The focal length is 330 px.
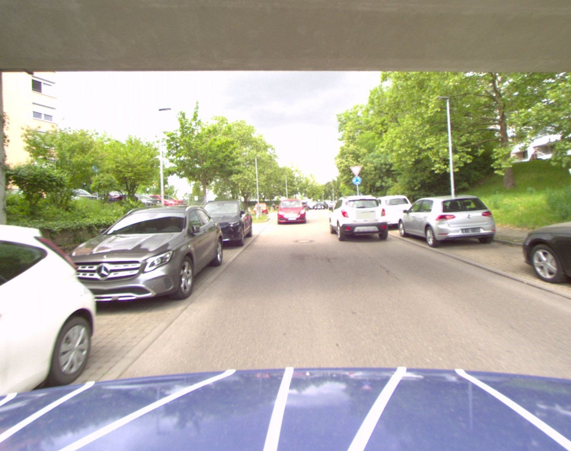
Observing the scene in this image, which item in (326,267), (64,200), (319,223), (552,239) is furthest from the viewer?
(319,223)

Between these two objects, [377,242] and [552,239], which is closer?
[552,239]

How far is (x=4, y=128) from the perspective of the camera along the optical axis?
8.26 m

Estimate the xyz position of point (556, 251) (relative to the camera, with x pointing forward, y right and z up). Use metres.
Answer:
(5.18, 4.27, -0.40)

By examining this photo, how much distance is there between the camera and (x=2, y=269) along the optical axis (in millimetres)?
2524

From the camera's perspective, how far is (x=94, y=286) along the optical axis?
454 cm

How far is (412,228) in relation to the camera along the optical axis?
36.2ft

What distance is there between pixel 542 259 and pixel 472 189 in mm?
22873

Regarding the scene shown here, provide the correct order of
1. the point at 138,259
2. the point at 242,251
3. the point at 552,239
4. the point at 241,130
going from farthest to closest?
the point at 241,130 > the point at 242,251 > the point at 552,239 > the point at 138,259

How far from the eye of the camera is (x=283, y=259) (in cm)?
946

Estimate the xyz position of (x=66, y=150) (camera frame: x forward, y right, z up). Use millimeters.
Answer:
(12117, -7993, 2770)

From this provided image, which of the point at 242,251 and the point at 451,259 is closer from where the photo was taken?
the point at 451,259

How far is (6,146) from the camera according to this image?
8342 millimetres

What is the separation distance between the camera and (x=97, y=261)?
4.79 meters

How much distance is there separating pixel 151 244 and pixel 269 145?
67.3m

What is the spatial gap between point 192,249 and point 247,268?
2740mm

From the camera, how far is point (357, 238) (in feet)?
37.6

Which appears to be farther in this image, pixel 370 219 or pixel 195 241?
pixel 370 219

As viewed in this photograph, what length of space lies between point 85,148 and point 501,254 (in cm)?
1388

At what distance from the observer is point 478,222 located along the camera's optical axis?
8.87 meters

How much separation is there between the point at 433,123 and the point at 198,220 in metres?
20.3

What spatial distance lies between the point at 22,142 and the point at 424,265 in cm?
1300

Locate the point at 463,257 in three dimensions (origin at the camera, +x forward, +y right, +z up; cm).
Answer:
(868, 468, -82)
